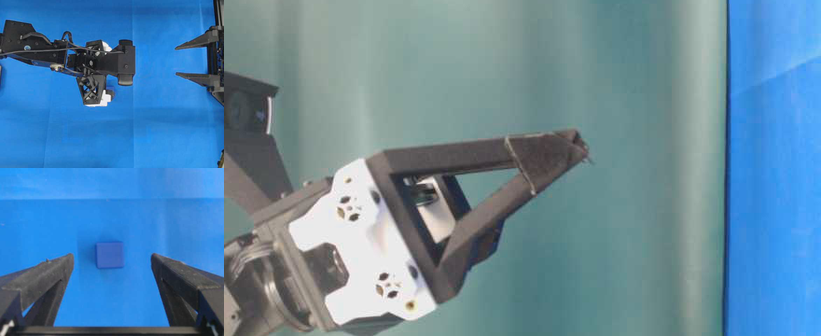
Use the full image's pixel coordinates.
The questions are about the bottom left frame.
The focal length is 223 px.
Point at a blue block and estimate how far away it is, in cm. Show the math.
Pixel: (109, 255)
Edge pixels: (96, 255), (123, 254)
Size in the image = √((123 − 96)² + (255 − 254)²) = 27 px
Real size ≈ 3.8 cm
Depth = focal length × real size / size in the image = 223 × 3.8 / 27 = 31.4 cm
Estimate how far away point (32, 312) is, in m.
0.13
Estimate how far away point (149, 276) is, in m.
0.35
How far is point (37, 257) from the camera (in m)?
0.34
